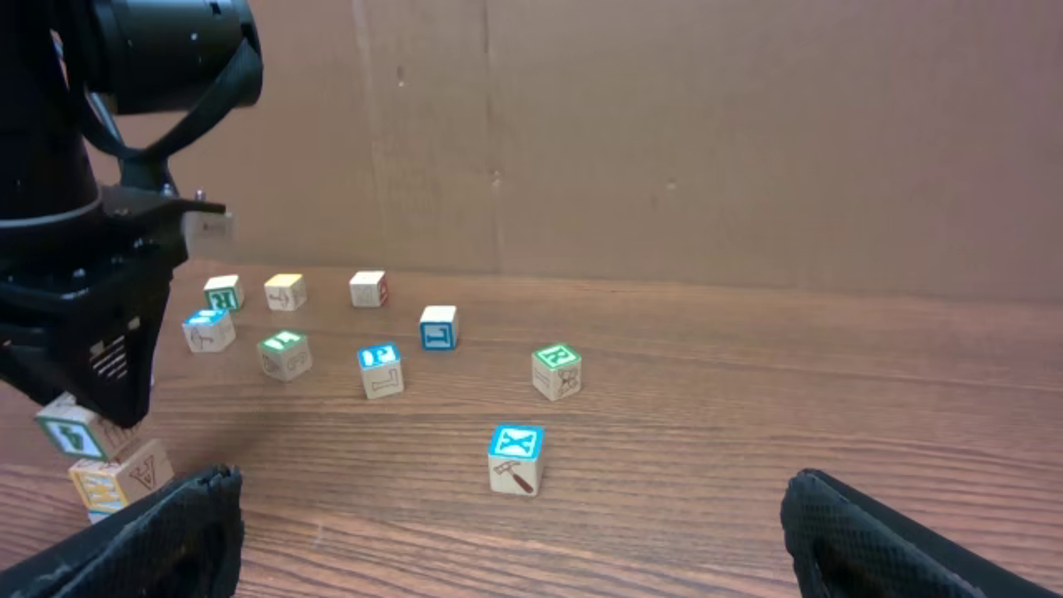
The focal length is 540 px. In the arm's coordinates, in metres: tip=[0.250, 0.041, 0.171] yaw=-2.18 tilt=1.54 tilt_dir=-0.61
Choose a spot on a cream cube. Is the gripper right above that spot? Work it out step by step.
Cream cube: pixel (286, 357)
Spot straight below the gripper: below the picture
Offset right in the picture ≈ -0.208 m
Offset up in the picture ≈ 0.312 m
Picture right, in the arm's axes = (cos(yaw), sin(yaw)) = (cos(-2.18), sin(-2.18)) = (-0.572, -0.820)
Picture up, in the arm's axes = (-sin(yaw), cos(yaw)) = (0.820, -0.572)
Move = offset right · picture right + offset up · picture up = -0.208 · (-0.572, -0.820) + 0.312 · (0.820, -0.572) = (0.375, -0.008) m
New position = tip + move = (0.250, 0.041) + (0.375, -0.008) = (0.625, 0.033) m
Length of the move = √(0.375² + (-0.008)²) = 0.375 m
Lined up (within 0.02 m)? 0.375 ≥ 0.02, so no
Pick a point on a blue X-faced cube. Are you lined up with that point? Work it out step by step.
Blue X-faced cube: pixel (440, 314)
Spot straight below the gripper: below the picture
Offset right in the picture ≈ -0.084 m
Offset up in the picture ≈ 0.365 m
Picture right, in the arm's axes = (cos(yaw), sin(yaw)) = (cos(-2.18), sin(-2.18)) = (-0.572, -0.820)
Picture up, in the arm's axes = (-sin(yaw), cos(yaw)) = (0.820, -0.572)
Move = offset right · picture right + offset up · picture up = -0.084 · (-0.572, -0.820) + 0.365 · (0.820, -0.572) = (0.347, -0.140) m
New position = tip + move = (0.250, 0.041) + (0.347, -0.140) = (0.597, -0.099) m
Length of the move = √(0.347² + (-0.140)²) = 0.374 m
Lined up (within 0.02 m)? 0.374 ≥ 0.02, so no
